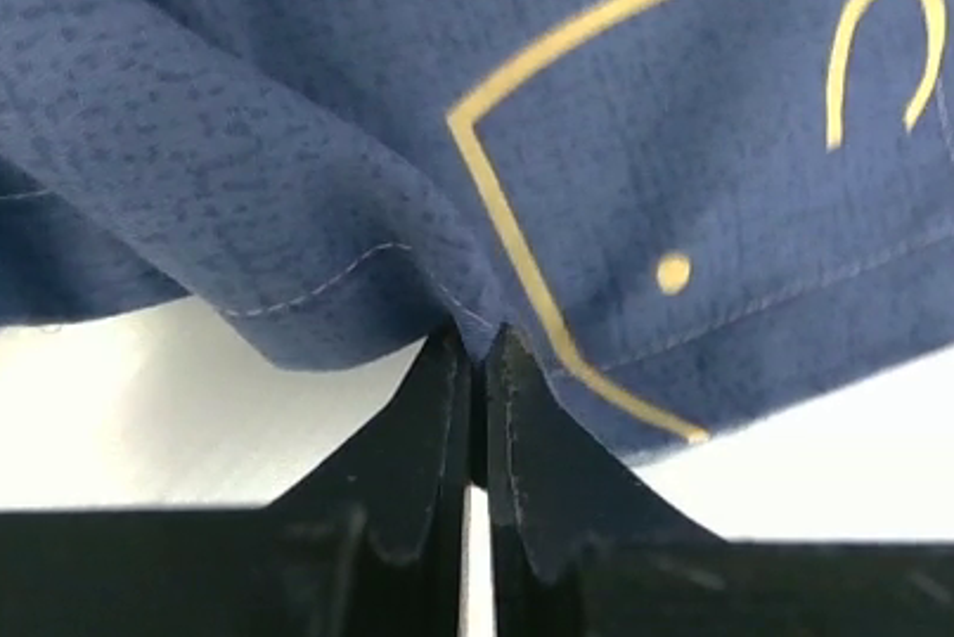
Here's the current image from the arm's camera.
Q: What is the current distance between the fingertips and the cloth at pixel (353, 3)? Report lengths in centimetres.
A: 5.8 centimeters.
